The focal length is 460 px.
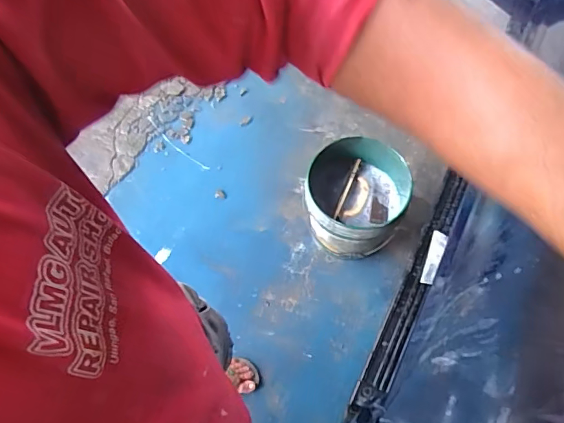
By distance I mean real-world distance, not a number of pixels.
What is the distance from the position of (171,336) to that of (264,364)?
3.842ft

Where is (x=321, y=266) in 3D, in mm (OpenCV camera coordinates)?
(137, 191, 1595)

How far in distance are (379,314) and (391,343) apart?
1.311 ft

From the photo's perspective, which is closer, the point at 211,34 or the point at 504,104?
the point at 504,104

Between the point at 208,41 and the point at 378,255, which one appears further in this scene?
the point at 378,255

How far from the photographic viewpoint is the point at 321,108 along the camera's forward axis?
6.255 ft

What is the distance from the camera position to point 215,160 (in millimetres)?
1811

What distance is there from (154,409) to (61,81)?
22.7 cm

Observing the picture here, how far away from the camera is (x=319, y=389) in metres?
1.434

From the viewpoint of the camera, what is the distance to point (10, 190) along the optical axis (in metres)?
0.205

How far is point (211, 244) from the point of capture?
1.665 meters

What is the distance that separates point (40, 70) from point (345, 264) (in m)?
1.446

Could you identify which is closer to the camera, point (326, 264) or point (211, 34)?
point (211, 34)

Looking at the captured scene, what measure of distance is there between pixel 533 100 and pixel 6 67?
0.239m

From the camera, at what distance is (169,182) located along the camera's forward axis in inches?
70.28

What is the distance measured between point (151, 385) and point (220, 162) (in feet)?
4.936

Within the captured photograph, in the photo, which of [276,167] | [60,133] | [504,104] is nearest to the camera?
[504,104]

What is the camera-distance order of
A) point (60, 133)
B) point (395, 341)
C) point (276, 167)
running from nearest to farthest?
point (60, 133), point (395, 341), point (276, 167)

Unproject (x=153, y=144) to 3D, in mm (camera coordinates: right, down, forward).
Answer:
(-510, -266, 1840)

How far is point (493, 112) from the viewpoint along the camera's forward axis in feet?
0.746

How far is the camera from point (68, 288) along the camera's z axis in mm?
239

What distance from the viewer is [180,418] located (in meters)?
0.358

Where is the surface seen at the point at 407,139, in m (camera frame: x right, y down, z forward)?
(0.473, -0.272, 1.748)
